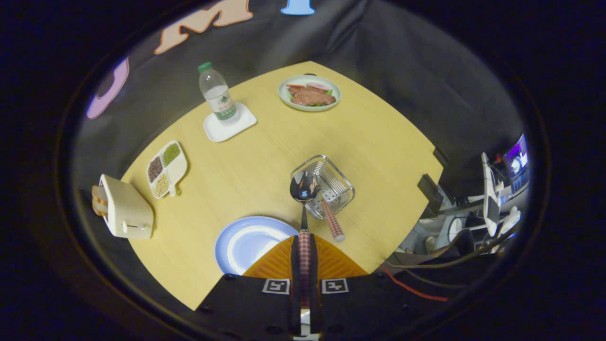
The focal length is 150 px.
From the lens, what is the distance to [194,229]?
278mm

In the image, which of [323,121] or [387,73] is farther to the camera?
[387,73]

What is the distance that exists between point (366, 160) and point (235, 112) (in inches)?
15.22

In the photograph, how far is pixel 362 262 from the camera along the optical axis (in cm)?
28.6

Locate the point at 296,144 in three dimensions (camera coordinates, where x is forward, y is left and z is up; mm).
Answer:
(386, 23, 94)

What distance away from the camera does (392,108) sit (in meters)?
0.485

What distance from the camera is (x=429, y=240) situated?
2.559 feet

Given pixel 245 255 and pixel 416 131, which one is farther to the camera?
pixel 416 131

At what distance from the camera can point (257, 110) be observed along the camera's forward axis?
1.374ft

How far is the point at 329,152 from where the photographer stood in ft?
1.259

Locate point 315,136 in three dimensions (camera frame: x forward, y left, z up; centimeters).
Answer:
(40.0, -2.6, 12.3)

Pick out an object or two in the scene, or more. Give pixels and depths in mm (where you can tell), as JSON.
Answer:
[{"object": "white toaster", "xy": [124, 207]}, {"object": "white coaster", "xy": [230, 123], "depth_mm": 377}, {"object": "water bottle", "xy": [218, 94]}]

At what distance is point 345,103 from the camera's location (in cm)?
46.5

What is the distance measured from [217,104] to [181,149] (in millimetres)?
181

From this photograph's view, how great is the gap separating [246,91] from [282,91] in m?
0.140

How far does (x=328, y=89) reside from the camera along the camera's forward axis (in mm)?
452

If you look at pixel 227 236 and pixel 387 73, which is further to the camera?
pixel 387 73

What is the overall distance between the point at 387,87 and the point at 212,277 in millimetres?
1041
